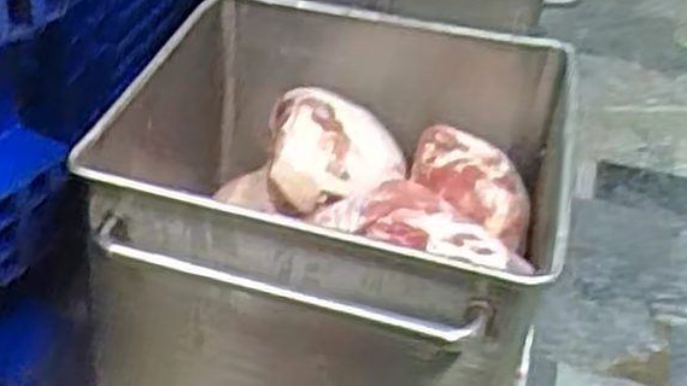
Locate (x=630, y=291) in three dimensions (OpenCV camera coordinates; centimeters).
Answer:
(56.0, 19.4, 195.5)

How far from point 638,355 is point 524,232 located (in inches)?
22.57

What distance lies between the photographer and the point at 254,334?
1217mm

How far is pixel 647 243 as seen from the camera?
2037 millimetres

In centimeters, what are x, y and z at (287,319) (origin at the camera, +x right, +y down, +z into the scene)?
(-7.0, 15.7, 118.3)

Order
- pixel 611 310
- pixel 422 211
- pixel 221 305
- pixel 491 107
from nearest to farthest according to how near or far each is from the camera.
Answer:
pixel 221 305 → pixel 422 211 → pixel 491 107 → pixel 611 310

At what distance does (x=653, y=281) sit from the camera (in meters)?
1.973

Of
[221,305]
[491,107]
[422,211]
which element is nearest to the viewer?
[221,305]

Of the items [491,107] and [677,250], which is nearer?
[491,107]

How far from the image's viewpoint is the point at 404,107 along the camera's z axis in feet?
5.127

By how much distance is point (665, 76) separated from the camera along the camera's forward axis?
8.069ft

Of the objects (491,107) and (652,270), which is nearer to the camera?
(491,107)

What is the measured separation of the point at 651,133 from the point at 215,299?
1.440 metres

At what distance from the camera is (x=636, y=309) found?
1.926 metres

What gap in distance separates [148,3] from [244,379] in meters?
0.754

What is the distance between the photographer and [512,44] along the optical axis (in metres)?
1.507

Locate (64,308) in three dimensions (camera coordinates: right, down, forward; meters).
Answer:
(-0.452, 0.187, 1.501)

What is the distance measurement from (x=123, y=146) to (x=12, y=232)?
1.180 ft

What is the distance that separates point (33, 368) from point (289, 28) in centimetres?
71.7

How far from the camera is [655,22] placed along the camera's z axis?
2.616 m

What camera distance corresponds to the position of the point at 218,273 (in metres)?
1.126

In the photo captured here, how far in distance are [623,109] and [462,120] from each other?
89.4cm

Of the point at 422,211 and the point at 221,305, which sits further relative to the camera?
the point at 422,211
